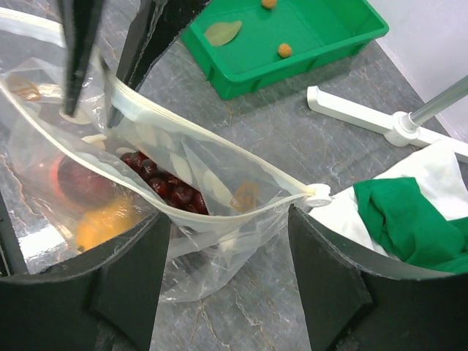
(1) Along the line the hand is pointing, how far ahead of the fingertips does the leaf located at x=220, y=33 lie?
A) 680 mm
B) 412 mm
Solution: B
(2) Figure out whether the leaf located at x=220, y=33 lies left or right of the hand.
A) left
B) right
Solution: A
